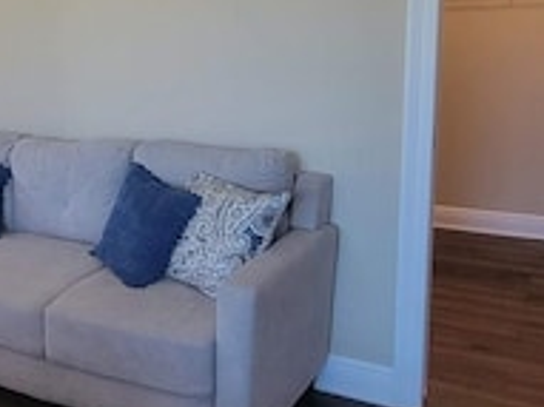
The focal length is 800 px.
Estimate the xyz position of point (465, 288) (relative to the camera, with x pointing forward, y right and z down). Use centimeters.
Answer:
(409, 85, 39)

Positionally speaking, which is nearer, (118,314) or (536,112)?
(118,314)

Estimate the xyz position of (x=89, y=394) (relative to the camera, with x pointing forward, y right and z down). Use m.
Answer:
(2.42, -0.56, 0.58)

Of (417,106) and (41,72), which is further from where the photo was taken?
(41,72)

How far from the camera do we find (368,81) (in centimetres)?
266

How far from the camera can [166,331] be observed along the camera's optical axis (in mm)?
2247

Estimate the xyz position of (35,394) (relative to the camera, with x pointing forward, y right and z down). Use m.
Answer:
(2.52, -0.76, 0.62)

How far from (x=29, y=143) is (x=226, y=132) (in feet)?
2.59

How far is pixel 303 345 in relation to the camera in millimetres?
2602

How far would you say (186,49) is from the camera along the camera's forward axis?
2889 mm

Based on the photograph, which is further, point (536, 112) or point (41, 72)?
point (536, 112)

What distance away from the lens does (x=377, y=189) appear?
9.00 feet

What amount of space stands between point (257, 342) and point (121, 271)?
1.85 ft

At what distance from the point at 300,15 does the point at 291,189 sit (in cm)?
57

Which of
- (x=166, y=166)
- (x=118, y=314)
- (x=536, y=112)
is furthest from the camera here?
(x=536, y=112)

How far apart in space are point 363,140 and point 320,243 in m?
0.36

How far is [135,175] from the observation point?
272 centimetres

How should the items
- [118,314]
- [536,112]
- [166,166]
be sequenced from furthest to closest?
1. [536,112]
2. [166,166]
3. [118,314]

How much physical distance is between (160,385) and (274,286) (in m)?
0.43

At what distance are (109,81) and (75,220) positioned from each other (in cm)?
57

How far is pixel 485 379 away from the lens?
3135mm

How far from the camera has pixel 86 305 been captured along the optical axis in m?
2.37

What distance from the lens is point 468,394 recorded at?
3.02 m
